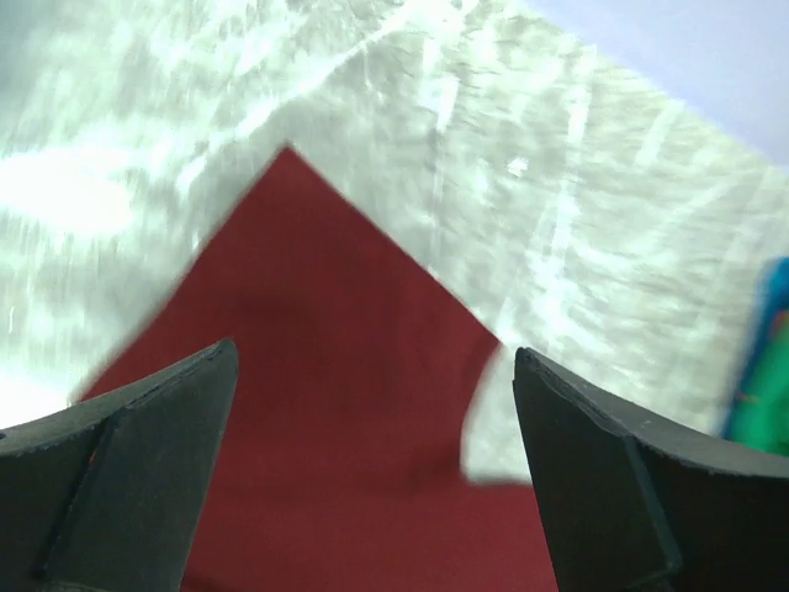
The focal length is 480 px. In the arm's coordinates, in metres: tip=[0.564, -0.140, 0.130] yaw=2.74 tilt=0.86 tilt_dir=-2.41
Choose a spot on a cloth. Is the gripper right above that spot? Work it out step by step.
Cloth: at (340, 492)
Going straight down, the gripper lands at: (285, 308)
Gap right in the image ≈ 0.031 m
Gap up in the image ≈ -0.112 m
Image right, in the arm's axes = (cos(yaw), sin(yaw)) = (cos(2.74), sin(2.74)) = (-0.920, 0.391)
Image up, in the arm's axes = (-sin(yaw), cos(yaw)) = (-0.391, -0.920)
Move = gap right * image right + gap up * image up = 0.031 * (-0.920, 0.391) + (-0.112) * (-0.391, -0.920) = (0.015, 0.115) m
New position = tip + move = (0.564, -0.140) + (0.015, 0.115) = (0.579, -0.025) m
Distance to move = sqrt(0.015^2 + 0.115^2) = 0.116 m
Lined up (within 0.02 m)? 0.116 >= 0.02, so no
